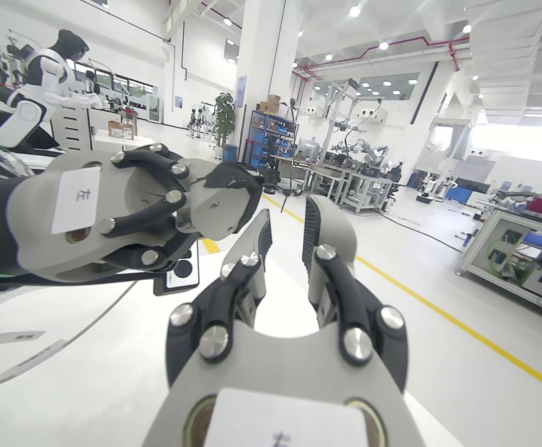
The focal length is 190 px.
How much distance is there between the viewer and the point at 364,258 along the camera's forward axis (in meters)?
2.335

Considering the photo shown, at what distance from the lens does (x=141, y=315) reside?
400 mm

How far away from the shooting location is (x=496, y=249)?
88.97 inches

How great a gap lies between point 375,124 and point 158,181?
355.37 inches

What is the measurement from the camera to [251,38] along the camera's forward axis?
4.922m

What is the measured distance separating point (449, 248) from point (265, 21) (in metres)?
6.656

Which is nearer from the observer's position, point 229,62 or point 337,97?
point 337,97

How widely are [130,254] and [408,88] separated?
31.206 ft

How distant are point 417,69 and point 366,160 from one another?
19.235 feet

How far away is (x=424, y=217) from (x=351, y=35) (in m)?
6.441

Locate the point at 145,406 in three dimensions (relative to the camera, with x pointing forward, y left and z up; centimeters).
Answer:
(28.2, 21.3, -29.8)

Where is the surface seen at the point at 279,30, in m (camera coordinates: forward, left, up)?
(5.067, 0.217, 4.808)

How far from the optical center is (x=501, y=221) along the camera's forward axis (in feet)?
7.189

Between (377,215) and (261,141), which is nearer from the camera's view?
(377,215)

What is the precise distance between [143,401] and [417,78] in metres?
9.633

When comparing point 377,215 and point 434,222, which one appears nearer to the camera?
point 377,215

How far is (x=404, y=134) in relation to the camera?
7193 mm

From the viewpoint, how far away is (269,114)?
513.8 centimetres

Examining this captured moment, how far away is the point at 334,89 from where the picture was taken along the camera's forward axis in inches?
160.33

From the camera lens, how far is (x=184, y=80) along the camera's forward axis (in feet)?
21.904

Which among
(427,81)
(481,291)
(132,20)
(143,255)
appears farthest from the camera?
(427,81)

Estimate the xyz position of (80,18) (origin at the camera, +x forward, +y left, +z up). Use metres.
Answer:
(4.947, 5.543, 5.095)

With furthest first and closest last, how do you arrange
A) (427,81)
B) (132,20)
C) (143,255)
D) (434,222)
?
(427,81)
(132,20)
(434,222)
(143,255)
